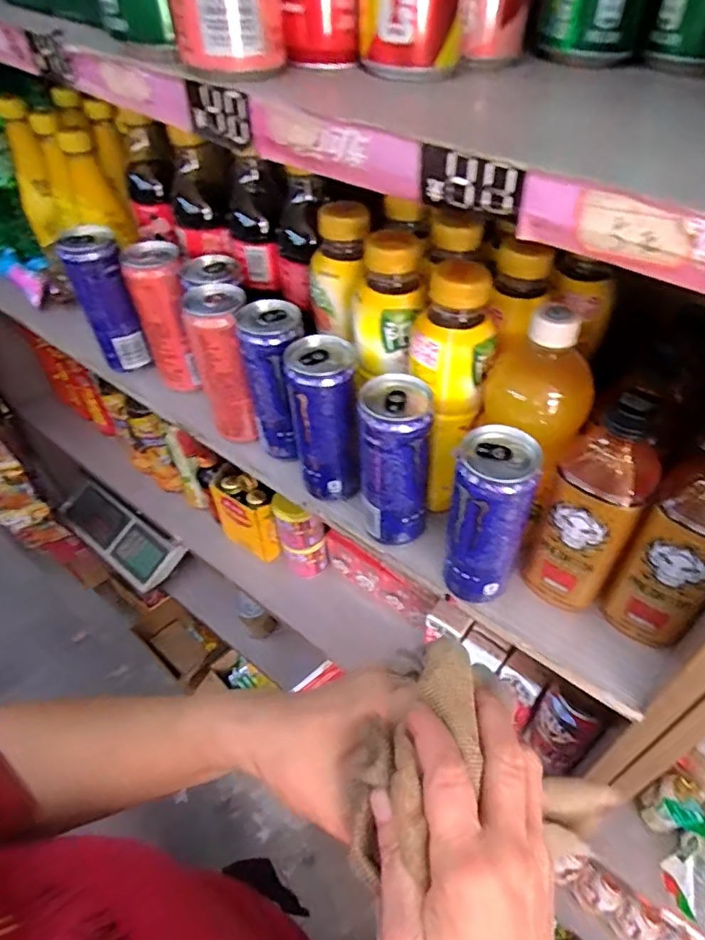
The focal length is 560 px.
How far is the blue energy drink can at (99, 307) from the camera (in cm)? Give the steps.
Opposite edges: (78, 227), (139, 370)
Real size ≈ 16.7 cm
Size in the image = √((139 - 78)² + (370 - 227)²) = 155 px
Distance = focal length · real size / size in the image = 560 · 16.7 / 155 = 60.3 cm
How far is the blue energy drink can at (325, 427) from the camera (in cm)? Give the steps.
Opposite edges: (318, 333), (323, 501)
Real size ≈ 14.6 cm
Size in the image = √((323 - 318)² + (501 - 333)²) = 168 px
Distance = focal length · real size / size in the image = 560 · 14.6 / 168 = 48.7 cm
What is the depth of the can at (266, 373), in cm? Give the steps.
Opposite edges: (272, 298), (272, 457)
Real size ≈ 14.7 cm
Size in the image = 457 - 298 = 159 px
Distance = focal length · real size / size in the image = 560 · 14.7 / 159 = 51.8 cm
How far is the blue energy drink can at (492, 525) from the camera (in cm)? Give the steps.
Opposite edges: (510, 427), (460, 600)
Real size ≈ 13.5 cm
Size in the image = √((510 - 460)² + (600 - 427)²) = 180 px
Distance = focal length · real size / size in the image = 560 · 13.5 / 180 = 42.0 cm
